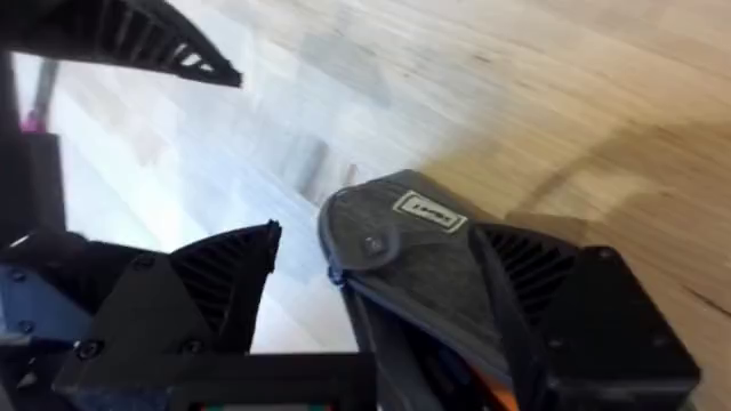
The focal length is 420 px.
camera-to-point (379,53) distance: 0.290 meters
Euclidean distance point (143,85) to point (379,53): 0.282 meters
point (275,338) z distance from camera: 0.352 meters
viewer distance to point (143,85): 0.434 meters
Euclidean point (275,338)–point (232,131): 0.183 meters
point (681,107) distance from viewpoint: 0.204 meters
